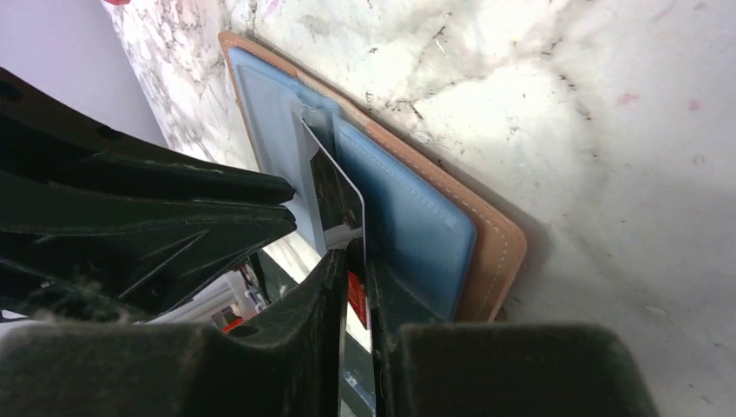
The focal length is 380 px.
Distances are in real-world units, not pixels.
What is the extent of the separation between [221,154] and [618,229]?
12.09 inches

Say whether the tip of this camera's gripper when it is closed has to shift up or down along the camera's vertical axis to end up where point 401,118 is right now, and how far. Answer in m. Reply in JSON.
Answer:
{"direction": "up", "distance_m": 0.045}

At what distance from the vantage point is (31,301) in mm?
146

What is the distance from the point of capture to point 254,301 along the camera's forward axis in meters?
0.550

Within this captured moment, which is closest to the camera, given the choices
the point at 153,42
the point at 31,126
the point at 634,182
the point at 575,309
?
the point at 634,182

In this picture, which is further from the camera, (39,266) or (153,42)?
(153,42)

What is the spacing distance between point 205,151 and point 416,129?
0.322m

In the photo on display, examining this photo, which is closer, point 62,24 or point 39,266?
point 39,266

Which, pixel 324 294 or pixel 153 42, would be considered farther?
pixel 153 42

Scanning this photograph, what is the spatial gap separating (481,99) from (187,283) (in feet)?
0.522

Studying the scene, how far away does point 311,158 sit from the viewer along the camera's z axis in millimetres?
147

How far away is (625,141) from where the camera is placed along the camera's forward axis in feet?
0.207

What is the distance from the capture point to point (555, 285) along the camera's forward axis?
0.089 meters

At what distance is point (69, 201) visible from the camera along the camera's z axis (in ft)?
0.434

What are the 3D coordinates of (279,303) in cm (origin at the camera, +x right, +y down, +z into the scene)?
(-2.2, 2.3, 9.2)

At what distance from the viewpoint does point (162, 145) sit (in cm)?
64.2

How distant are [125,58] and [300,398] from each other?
0.681 m

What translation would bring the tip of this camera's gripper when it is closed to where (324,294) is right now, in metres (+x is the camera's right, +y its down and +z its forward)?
(-0.007, 0.003, -0.052)

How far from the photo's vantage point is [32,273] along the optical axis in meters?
0.135

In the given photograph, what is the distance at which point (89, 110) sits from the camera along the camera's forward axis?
570 mm

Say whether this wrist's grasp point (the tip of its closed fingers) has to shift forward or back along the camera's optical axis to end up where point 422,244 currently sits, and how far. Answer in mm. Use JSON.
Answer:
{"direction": "back", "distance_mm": 41}

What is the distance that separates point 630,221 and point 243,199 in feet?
0.500

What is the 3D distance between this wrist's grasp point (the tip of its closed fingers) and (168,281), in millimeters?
96

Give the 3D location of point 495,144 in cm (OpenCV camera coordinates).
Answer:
(2.8, -1.5, 8.6)

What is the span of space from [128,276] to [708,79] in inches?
7.63

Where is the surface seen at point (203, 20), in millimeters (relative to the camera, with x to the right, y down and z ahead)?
(-93, -106, 207)

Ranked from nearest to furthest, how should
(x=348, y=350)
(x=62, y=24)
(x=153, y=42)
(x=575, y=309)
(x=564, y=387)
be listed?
(x=564, y=387)
(x=575, y=309)
(x=348, y=350)
(x=153, y=42)
(x=62, y=24)
